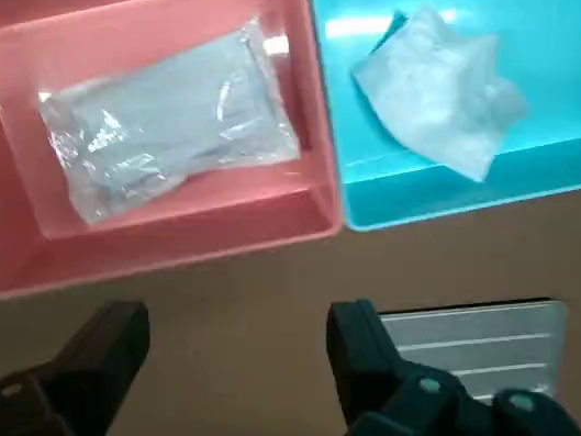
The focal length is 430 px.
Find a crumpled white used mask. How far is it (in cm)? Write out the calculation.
Position in the image: (438, 101)
Opposite edges: (377, 45), (509, 129)
Span in pixels = √((509 - 377)² + (129 - 45)²) = 156 px
True span ≈ 15.0 cm
Depth = focal length · true span / span in pixels = 430 · 15.0 / 156 = 41.3 cm
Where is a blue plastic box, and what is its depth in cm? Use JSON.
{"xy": [438, 189], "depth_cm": 39.9}
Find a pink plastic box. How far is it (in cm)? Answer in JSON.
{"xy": [132, 255], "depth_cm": 38.4}
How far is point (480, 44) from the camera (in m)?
0.39
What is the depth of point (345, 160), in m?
0.43
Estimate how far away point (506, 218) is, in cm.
45.8
